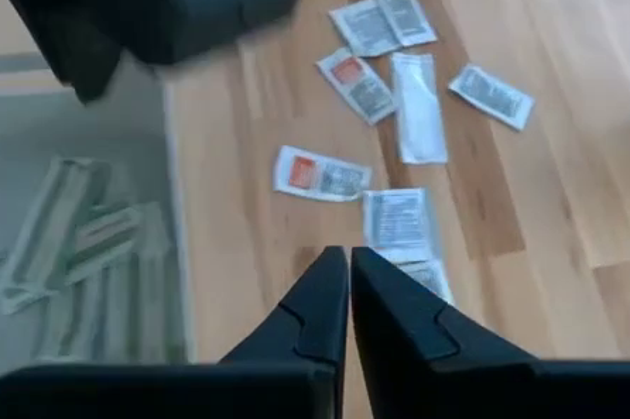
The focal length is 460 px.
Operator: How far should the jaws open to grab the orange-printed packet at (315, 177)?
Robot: 0.030 m.
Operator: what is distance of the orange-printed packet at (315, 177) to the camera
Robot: 0.309 m.
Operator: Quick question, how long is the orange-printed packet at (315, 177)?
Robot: 0.064 m.
